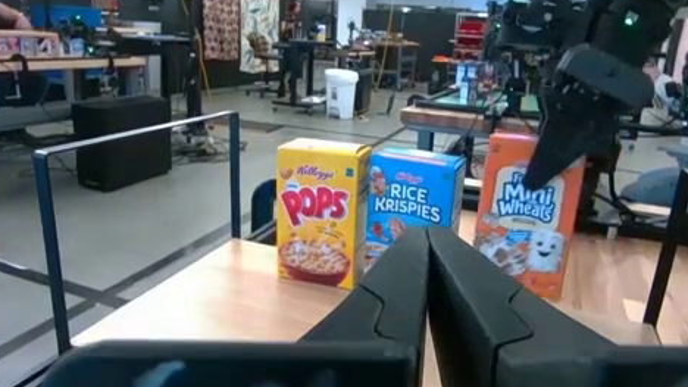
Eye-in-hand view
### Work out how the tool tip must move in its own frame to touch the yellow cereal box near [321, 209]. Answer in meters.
left 0.066, down 0.115, forward 0.267

